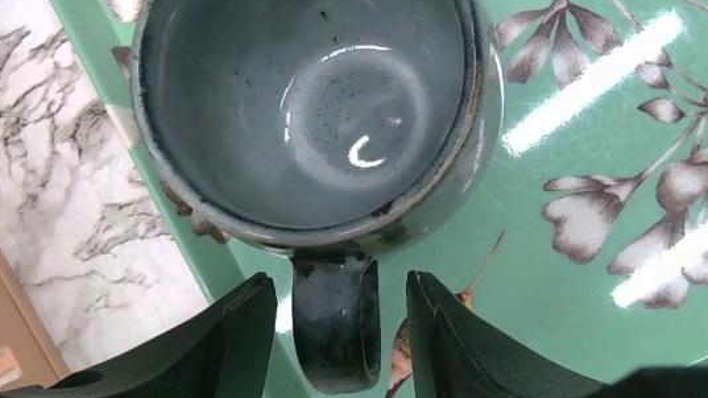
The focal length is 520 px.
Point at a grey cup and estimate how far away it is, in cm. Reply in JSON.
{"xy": [317, 70], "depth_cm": 14.8}
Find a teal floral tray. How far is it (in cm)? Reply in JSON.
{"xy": [630, 193], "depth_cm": 18.6}
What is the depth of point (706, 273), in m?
0.184
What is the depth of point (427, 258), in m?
0.197
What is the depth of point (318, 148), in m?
0.150
